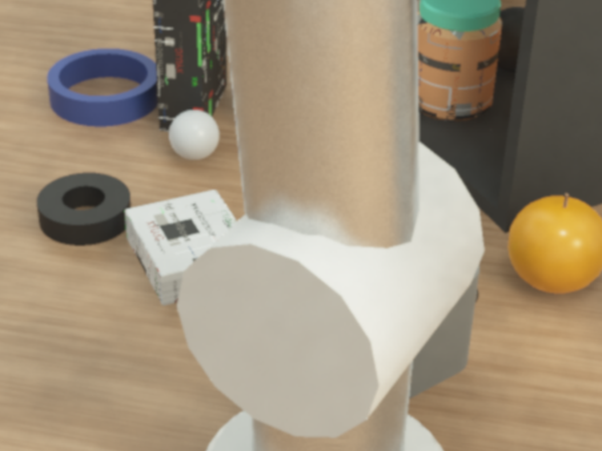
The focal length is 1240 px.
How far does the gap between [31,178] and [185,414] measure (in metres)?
0.29

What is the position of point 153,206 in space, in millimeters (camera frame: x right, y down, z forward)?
(-107, -14, 895)

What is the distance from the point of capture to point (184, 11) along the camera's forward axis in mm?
964

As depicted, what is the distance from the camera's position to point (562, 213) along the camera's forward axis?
0.84 meters

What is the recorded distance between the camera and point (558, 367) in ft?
2.64

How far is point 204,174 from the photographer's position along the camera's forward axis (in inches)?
38.59

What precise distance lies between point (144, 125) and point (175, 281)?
24.0 cm

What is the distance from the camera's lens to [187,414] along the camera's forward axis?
76.2cm

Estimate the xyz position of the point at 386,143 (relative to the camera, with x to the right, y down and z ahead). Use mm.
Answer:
(36, -35, 523)

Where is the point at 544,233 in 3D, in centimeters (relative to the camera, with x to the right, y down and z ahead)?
(16.3, 0.5, 83.1)

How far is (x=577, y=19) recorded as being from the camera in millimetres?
839

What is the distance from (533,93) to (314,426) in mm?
373

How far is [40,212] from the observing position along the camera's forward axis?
0.90 meters

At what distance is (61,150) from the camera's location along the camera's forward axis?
1.00 metres

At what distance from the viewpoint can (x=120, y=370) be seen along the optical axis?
793mm
